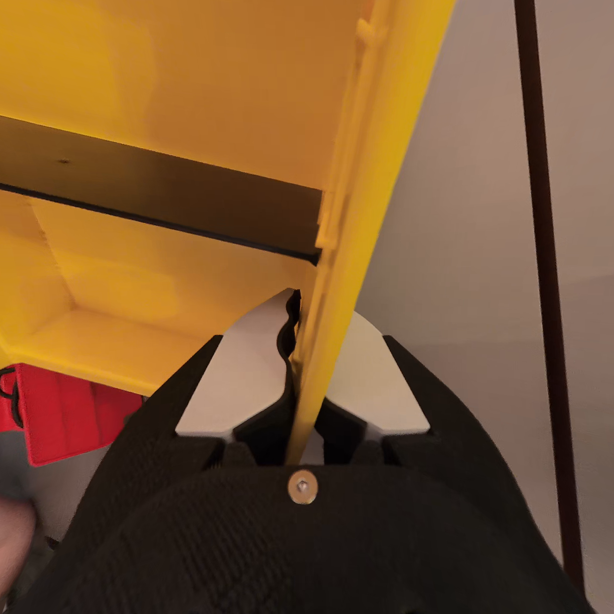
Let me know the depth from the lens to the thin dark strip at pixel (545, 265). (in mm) 161 mm
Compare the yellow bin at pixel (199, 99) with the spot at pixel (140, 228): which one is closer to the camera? the yellow bin at pixel (199, 99)
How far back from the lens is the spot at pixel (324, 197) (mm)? 121 mm
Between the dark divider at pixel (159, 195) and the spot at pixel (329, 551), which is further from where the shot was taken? the dark divider at pixel (159, 195)
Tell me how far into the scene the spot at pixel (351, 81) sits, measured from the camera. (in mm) 96 mm
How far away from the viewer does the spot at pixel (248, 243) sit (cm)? 8.5 cm
